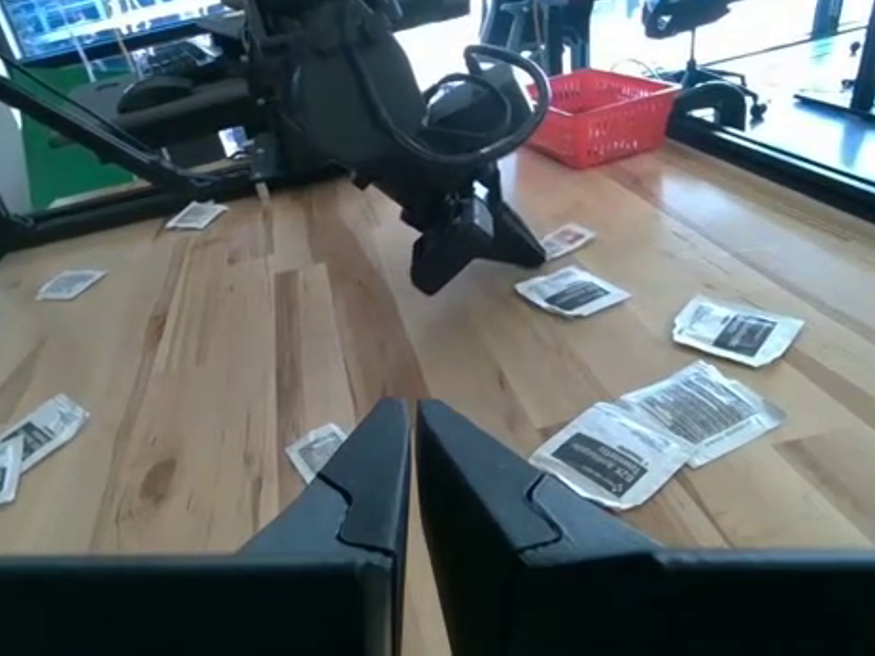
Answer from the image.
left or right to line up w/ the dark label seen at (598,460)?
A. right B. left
A
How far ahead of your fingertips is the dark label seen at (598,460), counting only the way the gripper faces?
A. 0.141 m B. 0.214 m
A
